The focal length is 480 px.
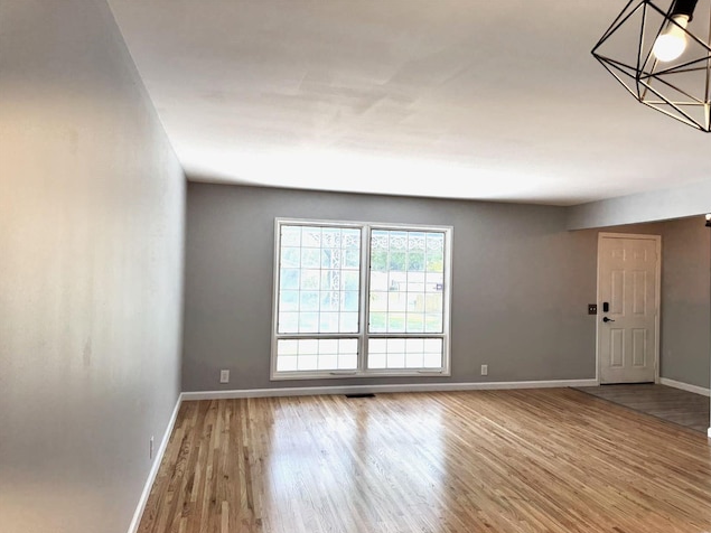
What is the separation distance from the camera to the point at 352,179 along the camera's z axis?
486cm

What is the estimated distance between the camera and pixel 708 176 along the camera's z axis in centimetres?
427

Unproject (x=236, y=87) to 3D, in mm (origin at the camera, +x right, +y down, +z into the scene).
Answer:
(-618, -930, 2478)

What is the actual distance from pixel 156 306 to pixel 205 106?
132 cm

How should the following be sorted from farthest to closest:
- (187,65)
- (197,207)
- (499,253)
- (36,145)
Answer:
(499,253)
(197,207)
(187,65)
(36,145)

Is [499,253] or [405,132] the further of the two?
[499,253]

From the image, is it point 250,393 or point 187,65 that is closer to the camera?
point 187,65

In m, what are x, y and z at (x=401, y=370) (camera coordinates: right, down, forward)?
(0.57, 1.28, 5.84)

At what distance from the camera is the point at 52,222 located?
122cm

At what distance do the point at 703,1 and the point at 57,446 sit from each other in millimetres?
2420

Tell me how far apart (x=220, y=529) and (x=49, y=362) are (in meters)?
1.76

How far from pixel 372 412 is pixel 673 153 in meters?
3.48

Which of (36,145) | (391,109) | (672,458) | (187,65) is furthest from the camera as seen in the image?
(672,458)

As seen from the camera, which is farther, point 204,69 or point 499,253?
point 499,253

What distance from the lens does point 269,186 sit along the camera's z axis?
5.36 metres

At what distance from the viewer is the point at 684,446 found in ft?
13.3

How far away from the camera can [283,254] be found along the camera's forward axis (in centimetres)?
552

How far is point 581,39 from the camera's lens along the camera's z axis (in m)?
1.88

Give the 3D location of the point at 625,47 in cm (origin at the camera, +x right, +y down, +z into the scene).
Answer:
(110, -89, 193)

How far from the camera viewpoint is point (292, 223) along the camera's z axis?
5.50m

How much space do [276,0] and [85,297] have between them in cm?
120

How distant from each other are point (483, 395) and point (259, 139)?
404 cm

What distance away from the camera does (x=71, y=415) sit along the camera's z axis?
1.40 meters
